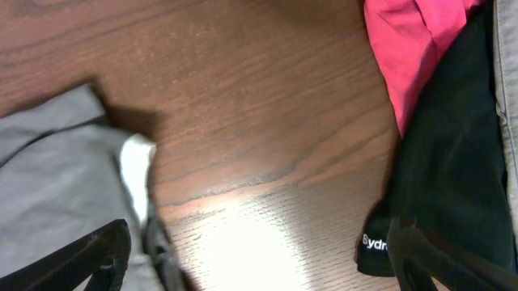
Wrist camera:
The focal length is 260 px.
For alignment with the black garment at (447, 183), is a rightward move of the end effector required? Yes or no?
=> yes
Report the distance the white logo lies ahead of the fingertips along the gripper's heading. No need to be exact. Say it as you would aloud.
=> twelve centimetres
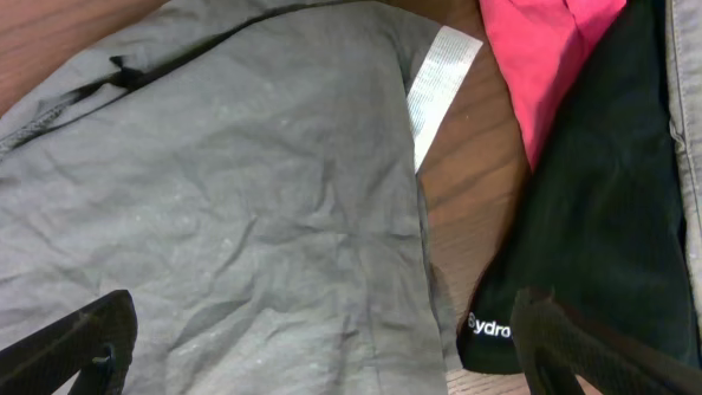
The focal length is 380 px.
For alignment with the red garment at (551, 8), is a rightward move of the end effector required? Yes or no?
=> yes
Report the distance the black garment at (592, 248) lies ahead of the fingertips along the gripper's heading. No need to be exact. Say it as you would aloud.
=> thirteen centimetres
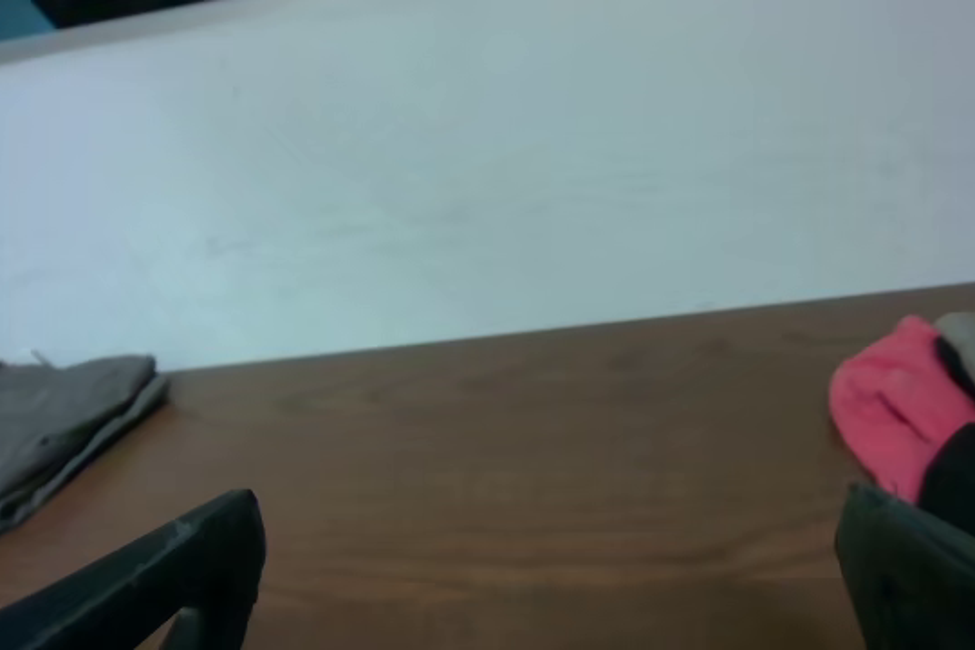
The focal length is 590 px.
For alignment with the red-orange cloth at (901, 407), is a rightward move of the end effector required? Yes or no?
=> yes
Report the distance the red-orange cloth at (901, 407) lies ahead of the fingertips along the gripper's heading. No need to be exact. Say it as you would aloud.
=> twenty-eight centimetres
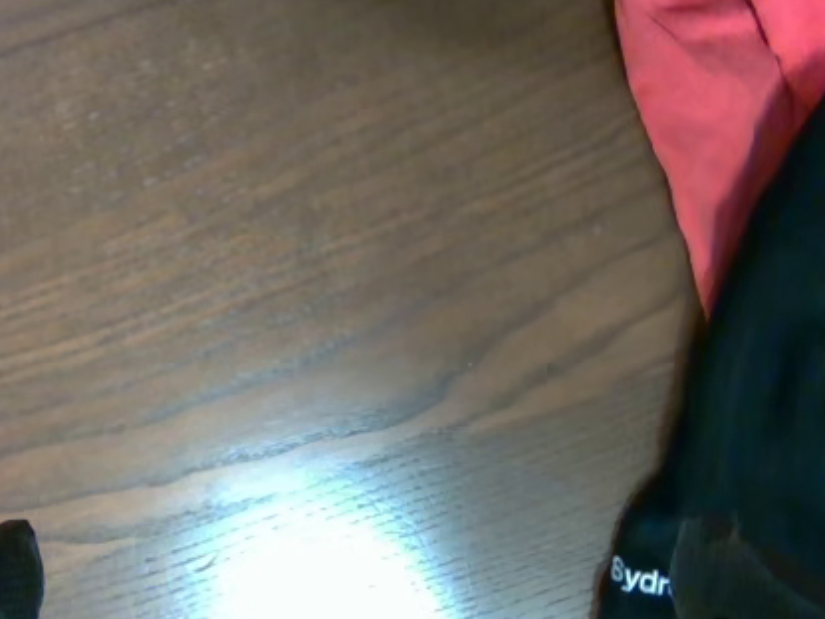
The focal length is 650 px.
For alignment with the red-orange cloth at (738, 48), is a rightward move of the end effector required? Yes or no?
=> yes
Report the distance the white logo lies ahead of the fingertips along the gripper's heading. No need to be exact. Say it as you would aloud.
=> twelve centimetres
